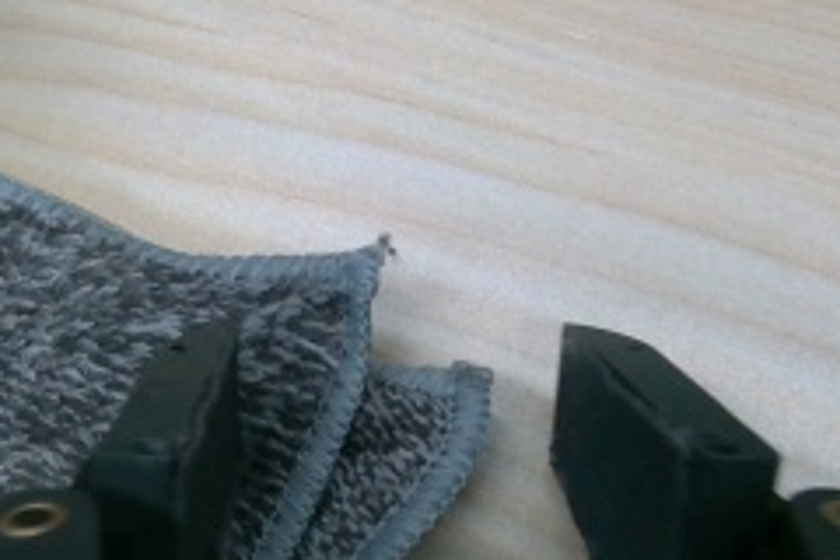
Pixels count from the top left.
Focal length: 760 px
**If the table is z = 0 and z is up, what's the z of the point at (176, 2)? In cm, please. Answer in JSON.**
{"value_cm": 0.0}

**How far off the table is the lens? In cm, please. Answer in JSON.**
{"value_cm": 11.3}

